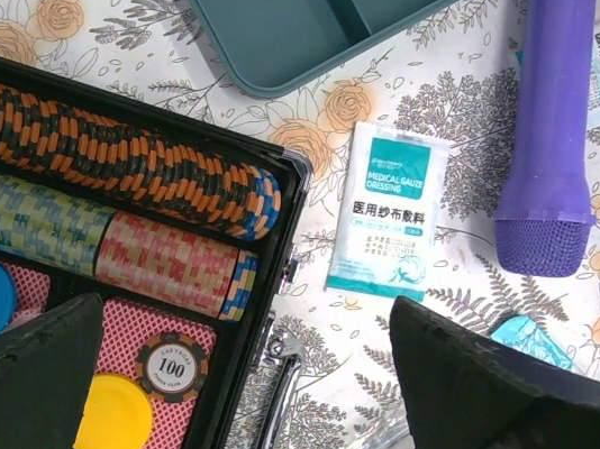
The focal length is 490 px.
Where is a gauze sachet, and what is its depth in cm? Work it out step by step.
Location: (383, 259)
Edge pixels: (375, 295), (405, 132)
Span in pixels = sqrt((405 - 375)^2 + (295 - 132)^2) = 166 px
Real span: about 9.8 cm
Distance from the camera = focal length * real span / span in pixels = 490 * 9.8 / 166 = 28.9 cm
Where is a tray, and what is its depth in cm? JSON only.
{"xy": [290, 21], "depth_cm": 28.1}
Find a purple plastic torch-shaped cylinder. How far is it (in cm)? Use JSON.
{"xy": [545, 220], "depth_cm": 24.7}
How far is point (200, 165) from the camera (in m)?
0.249
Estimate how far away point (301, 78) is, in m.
0.256
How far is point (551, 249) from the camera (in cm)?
24.9
